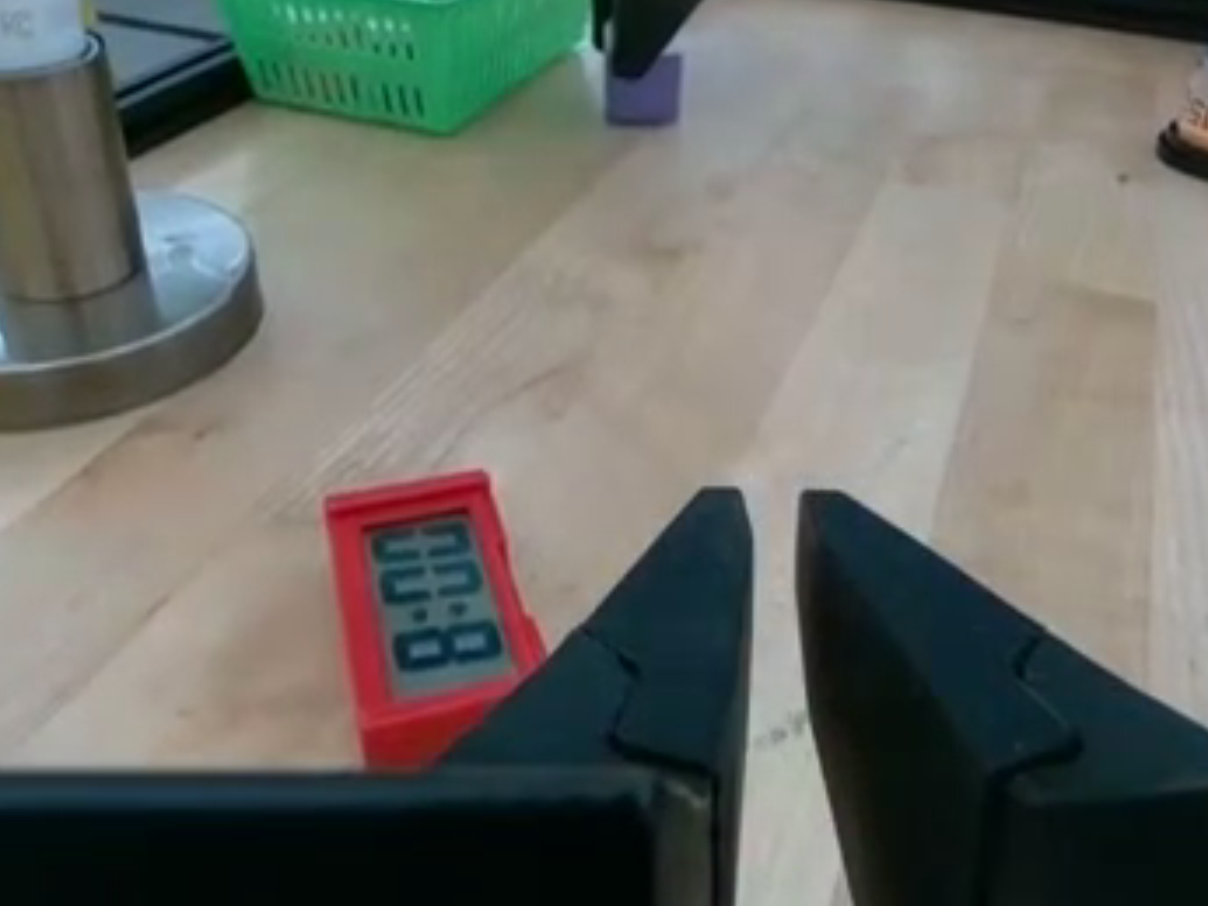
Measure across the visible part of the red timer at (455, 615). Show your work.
Actual size ≈ 3.3 cm
Endpoints: (344, 632), (524, 605)
Apparent size = √((524 - 344)² + (632 - 605)²) = 182 px
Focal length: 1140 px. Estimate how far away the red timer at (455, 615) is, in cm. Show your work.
Distance = focal length · actual size / apparent size = 1140 · 3.3 / 182 = 20.7 cm
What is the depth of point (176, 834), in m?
0.036
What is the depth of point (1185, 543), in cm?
25.4
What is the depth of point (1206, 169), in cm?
42.1
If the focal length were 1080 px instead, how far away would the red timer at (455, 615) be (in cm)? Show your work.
Distance = focal length · actual size / apparent size = 1080 · 3.3 / 182 = 19.6 cm
